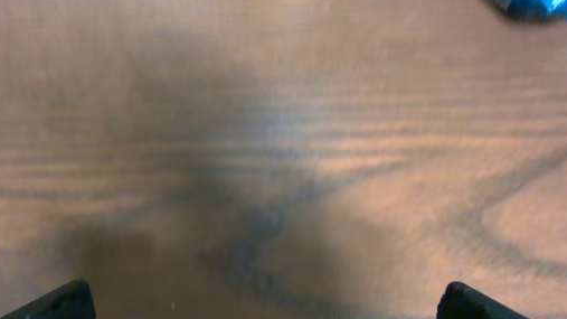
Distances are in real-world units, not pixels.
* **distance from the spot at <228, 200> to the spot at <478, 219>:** 5 inches
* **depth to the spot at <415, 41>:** 8 inches
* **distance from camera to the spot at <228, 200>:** 6 inches
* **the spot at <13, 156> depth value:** 6 inches
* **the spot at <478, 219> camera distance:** 7 inches
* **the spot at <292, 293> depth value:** 6 inches
